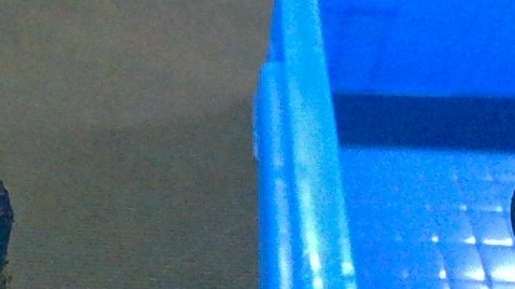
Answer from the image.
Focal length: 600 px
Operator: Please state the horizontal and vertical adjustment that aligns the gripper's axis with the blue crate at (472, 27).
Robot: The gripper should go 14.8 centimeters right and 8.8 centimeters down.
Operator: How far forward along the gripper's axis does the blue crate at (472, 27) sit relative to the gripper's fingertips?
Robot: About 24.4 centimeters along the axis.
